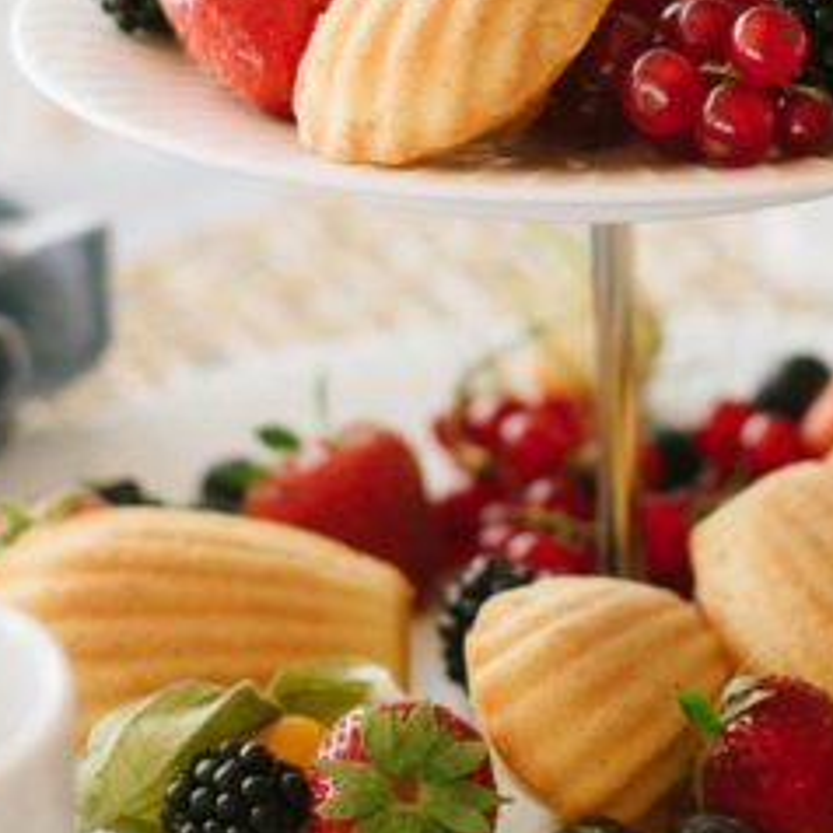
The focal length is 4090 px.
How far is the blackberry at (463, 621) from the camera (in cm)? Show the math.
Endpoints: (526, 564), (449, 681)
Actual size ≈ 3.5 cm
Size in the image = √((526 − 449)² + (681 − 564)²) = 140 px
Depth = focal length × actual size ÷ size in the image = 4090 × 3.5 ÷ 140 = 102.2 cm
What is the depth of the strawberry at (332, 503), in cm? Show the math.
Endpoints: (252, 480), (442, 565)
Actual size ≈ 5.4 cm
Size in the image = √((442 − 252)² + (565 − 480)²) = 208 px
Depth = focal length × actual size ÷ size in the image = 4090 × 5.4 ÷ 208 = 106.2 cm
